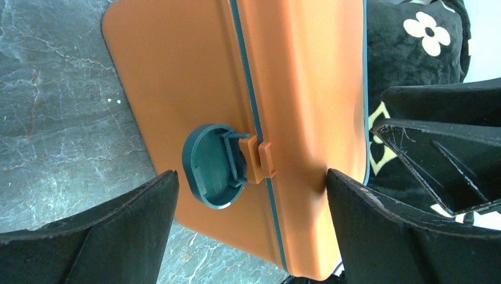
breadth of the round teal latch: 36 mm.
